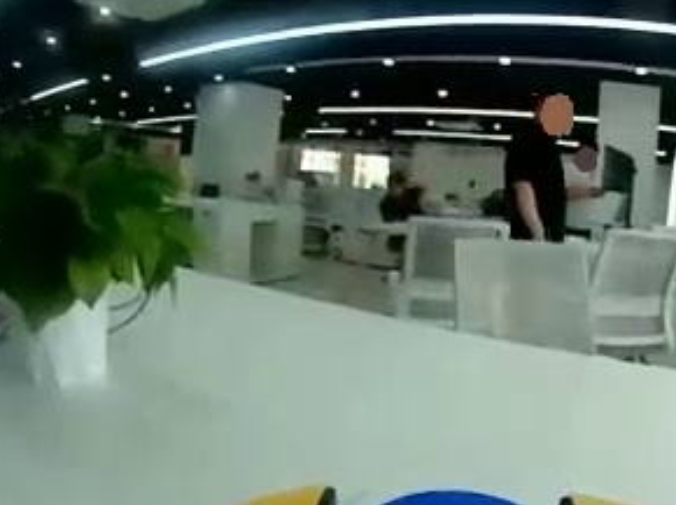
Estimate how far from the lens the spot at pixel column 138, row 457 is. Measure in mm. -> 432 mm.
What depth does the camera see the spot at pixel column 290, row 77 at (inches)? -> 213.2 in.
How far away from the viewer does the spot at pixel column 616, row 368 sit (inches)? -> 28.7 in.
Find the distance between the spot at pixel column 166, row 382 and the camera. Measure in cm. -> 61.9 cm.
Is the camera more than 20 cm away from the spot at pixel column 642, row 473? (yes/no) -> Yes.
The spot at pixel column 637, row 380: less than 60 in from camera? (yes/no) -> Yes.
